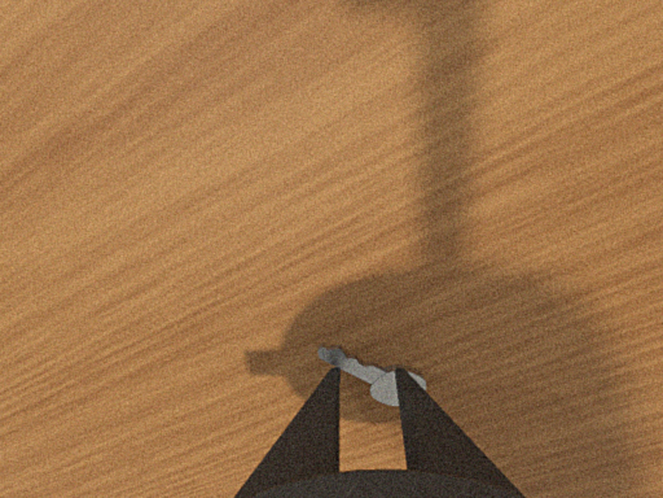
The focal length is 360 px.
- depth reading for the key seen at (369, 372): 13.9cm
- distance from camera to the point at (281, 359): 13.8cm
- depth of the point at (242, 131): 9.2cm
